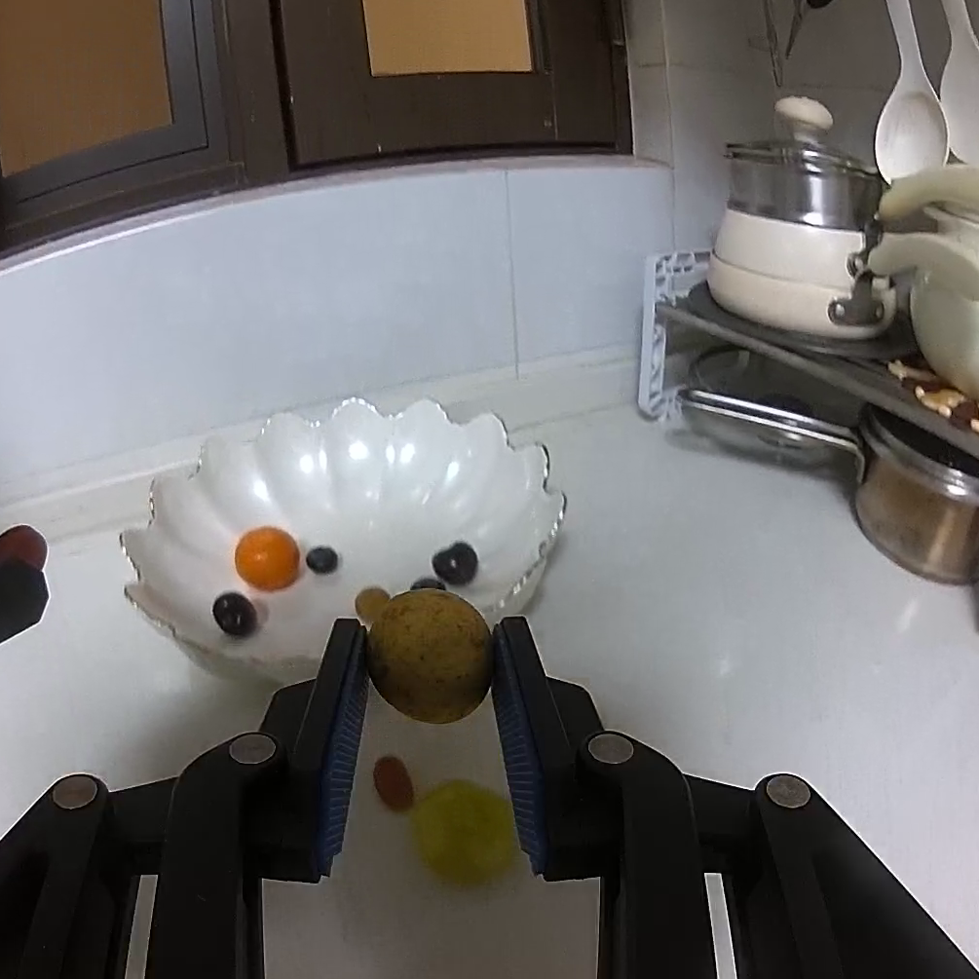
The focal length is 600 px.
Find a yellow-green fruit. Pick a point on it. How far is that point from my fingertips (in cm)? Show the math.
Where the fingertips would meet: at (433, 638), depth ~ 12.9 cm
Yellow-green fruit: at (428, 645), depth ~ 11.0 cm
Ahead = object depth - fingertip depth = 11.0 - 12.9 = -1.9 cm
Right of the fingertips ~ -0.1 cm
Down from the fingertips ~ -0.4 cm
Straight-line distance = sqrt(ahead**2 + right**2 + down**2) = sqrt((-1.9)**2 + (-0.1)**2 + (-0.4)**2) = 1.9 cm
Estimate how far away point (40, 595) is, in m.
0.135
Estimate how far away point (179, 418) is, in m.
0.490
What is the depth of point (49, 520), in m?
0.474
